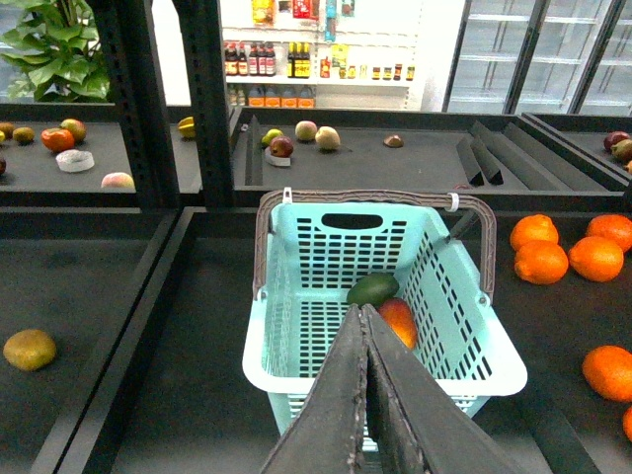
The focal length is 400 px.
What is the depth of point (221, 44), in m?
0.761
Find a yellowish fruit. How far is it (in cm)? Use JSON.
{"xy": [30, 349], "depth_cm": 58.6}
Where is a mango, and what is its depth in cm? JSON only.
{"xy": [398, 321], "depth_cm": 63.2}
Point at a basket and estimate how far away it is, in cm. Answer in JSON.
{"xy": [297, 257], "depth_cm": 71.9}
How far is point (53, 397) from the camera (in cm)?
55.9
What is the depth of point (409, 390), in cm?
7.0
